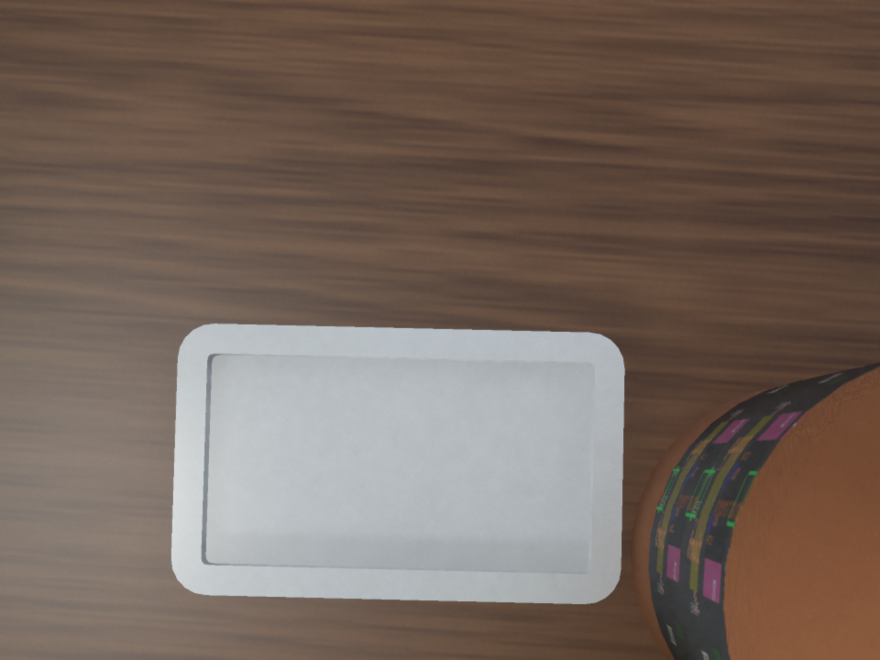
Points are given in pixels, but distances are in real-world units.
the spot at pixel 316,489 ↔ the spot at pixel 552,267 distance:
3 inches
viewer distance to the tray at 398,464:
18 inches
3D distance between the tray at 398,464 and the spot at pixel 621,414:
2 inches
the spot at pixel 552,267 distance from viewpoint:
18 inches
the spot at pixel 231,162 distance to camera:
18 inches
